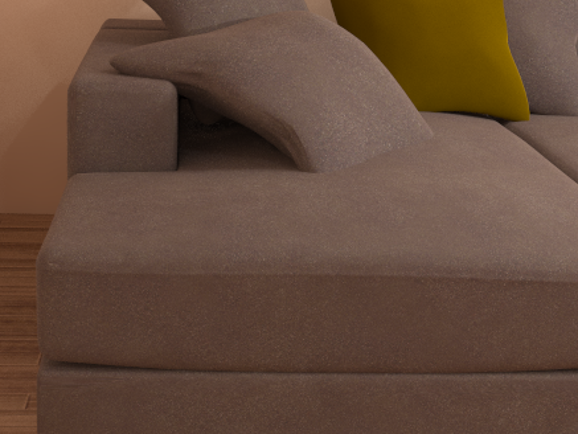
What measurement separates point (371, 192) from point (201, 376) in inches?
22.4

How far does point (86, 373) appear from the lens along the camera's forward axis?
2292 millimetres

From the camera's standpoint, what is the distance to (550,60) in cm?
369

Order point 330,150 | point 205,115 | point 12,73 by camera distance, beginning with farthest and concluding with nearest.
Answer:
1. point 12,73
2. point 205,115
3. point 330,150

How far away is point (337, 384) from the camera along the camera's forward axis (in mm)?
2335

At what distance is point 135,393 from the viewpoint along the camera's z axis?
7.56 feet

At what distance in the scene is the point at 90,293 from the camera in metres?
2.24

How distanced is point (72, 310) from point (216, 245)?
0.30m

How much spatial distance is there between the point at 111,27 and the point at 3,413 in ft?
4.74

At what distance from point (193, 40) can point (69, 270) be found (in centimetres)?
90

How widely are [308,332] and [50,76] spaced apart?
222 cm

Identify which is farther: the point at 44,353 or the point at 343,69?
the point at 343,69

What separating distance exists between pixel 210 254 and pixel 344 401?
406 millimetres

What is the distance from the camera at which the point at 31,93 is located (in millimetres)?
4208

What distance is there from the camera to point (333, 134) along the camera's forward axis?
2766 millimetres

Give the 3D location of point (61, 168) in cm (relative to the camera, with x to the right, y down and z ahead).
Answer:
(-83, -18, 430)

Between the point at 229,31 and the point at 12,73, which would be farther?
the point at 12,73

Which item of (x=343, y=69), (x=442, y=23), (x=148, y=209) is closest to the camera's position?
(x=148, y=209)

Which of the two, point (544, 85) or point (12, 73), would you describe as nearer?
point (544, 85)

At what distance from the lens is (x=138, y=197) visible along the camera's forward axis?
2.54m

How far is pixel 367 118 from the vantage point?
2.91m

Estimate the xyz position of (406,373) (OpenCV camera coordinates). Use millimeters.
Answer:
(236, 314, 2352)

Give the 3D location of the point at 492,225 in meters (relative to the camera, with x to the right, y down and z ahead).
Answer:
(0.42, 0.02, 2.44)
